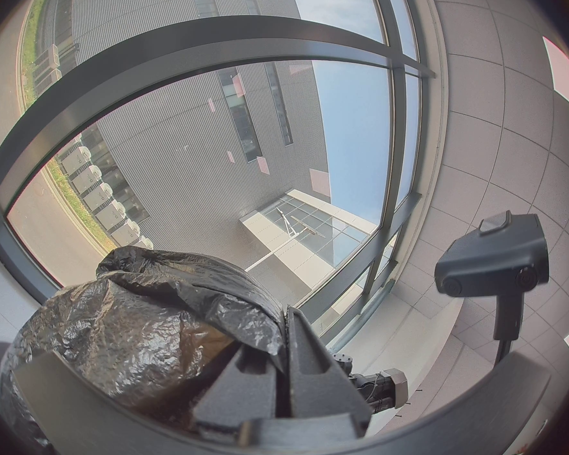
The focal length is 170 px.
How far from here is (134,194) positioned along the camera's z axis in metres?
0.375

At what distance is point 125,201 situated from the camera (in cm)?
36.3

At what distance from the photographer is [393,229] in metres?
1.567

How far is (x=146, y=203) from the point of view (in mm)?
416
